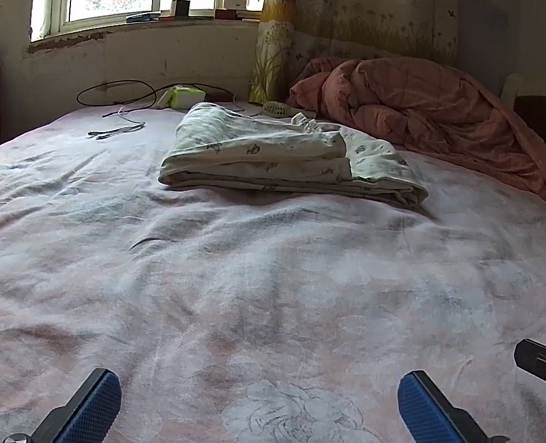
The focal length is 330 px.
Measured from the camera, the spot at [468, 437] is 6 centimetres away.
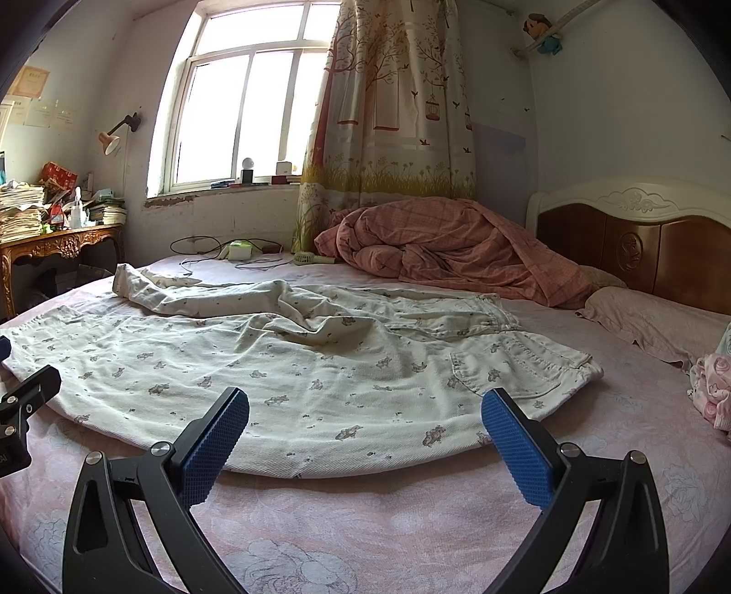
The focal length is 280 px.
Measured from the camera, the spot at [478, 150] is 124 centimetres away.
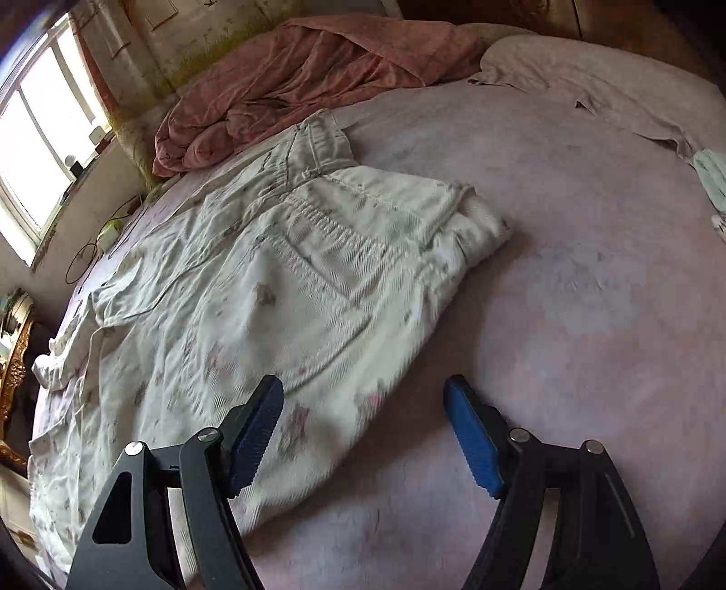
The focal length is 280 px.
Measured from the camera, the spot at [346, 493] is 9 centimetres away.
